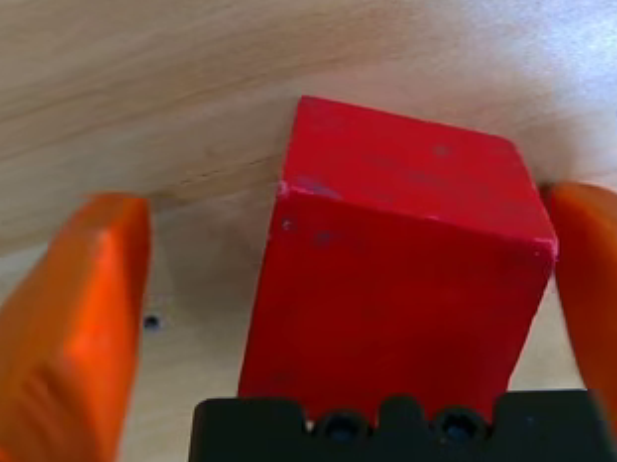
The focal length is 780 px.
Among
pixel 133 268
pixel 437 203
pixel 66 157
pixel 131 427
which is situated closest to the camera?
pixel 437 203

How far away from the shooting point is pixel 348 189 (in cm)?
10.7

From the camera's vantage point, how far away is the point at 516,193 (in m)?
0.116

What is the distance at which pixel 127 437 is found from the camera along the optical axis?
18.3cm

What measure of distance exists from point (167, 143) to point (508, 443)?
0.302 feet

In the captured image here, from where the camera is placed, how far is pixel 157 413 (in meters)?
0.179

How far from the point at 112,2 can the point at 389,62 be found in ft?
0.166

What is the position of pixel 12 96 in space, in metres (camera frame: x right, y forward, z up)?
(-0.056, 0.145, 0.026)

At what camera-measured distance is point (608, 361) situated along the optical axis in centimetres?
11.7

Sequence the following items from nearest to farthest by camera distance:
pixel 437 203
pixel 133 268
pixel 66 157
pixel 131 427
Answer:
pixel 437 203
pixel 133 268
pixel 66 157
pixel 131 427

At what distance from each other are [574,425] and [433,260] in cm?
3.3

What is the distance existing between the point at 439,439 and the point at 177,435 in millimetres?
114

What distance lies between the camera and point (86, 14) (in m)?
0.137

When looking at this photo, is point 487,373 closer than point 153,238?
Yes

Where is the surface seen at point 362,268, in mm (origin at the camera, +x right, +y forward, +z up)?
(7, 108, -5)

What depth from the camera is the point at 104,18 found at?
0.137 metres

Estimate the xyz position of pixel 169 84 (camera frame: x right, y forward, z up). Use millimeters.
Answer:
(-26, 142, 27)

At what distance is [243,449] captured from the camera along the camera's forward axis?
0.077 meters

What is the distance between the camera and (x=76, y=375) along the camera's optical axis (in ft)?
0.334

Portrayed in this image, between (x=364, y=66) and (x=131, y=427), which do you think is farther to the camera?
(x=131, y=427)

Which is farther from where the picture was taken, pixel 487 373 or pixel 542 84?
pixel 542 84

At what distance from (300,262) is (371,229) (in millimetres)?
11
